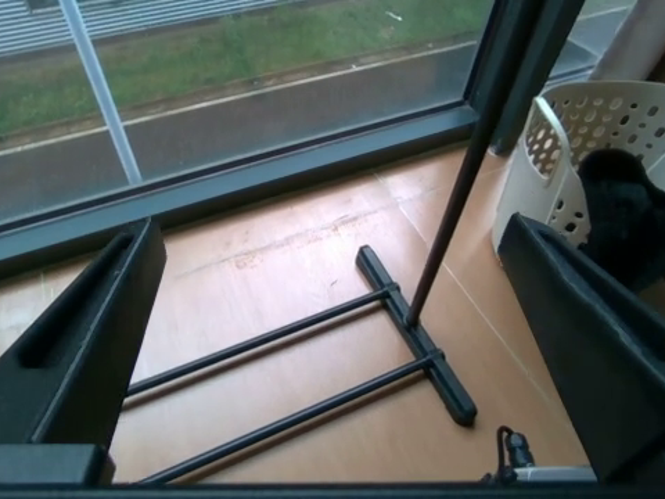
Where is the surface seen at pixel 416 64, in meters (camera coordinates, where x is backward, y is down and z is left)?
(-1.134, -0.460, -0.205)

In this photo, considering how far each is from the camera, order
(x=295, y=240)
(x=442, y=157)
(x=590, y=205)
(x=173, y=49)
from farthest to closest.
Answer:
1. (x=442, y=157)
2. (x=295, y=240)
3. (x=173, y=49)
4. (x=590, y=205)

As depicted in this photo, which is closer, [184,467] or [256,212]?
[184,467]

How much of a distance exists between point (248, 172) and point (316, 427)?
1.987 ft

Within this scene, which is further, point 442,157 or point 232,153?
point 442,157

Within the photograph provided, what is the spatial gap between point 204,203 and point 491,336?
67.9 centimetres

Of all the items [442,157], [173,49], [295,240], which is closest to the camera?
[173,49]

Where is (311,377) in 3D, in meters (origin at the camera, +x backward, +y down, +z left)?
(-0.841, 0.239, 0.042)

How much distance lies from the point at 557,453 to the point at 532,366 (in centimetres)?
15.8

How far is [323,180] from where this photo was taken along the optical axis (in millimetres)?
1155

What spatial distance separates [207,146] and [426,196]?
55.0 cm

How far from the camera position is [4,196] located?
2.918ft

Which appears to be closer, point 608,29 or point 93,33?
point 93,33

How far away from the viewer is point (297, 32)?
3.037 feet

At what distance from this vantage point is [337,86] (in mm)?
1075

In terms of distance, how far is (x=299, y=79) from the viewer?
3.319 ft

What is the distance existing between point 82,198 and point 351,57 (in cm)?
68.7

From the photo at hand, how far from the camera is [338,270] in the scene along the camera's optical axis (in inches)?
39.09

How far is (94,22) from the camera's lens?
0.740 metres

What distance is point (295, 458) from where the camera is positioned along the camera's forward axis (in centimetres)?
75.2

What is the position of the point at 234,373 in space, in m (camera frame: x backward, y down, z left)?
(-0.833, 0.232, 0.184)

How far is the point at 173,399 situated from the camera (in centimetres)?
79.5

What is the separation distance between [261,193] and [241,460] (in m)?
0.597
